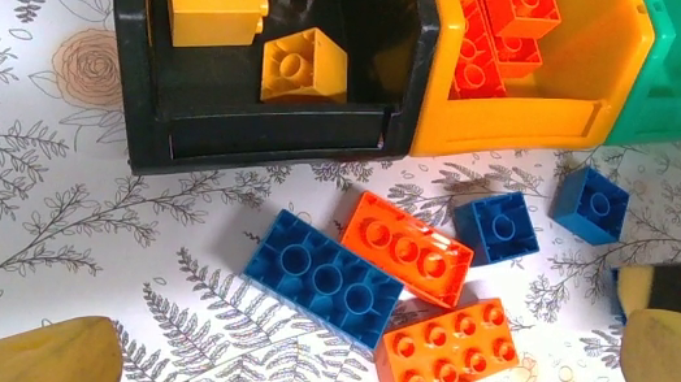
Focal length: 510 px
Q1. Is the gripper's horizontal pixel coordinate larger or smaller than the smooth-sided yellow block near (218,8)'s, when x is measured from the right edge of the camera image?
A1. smaller

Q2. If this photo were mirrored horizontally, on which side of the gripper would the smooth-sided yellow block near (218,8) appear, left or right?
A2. right

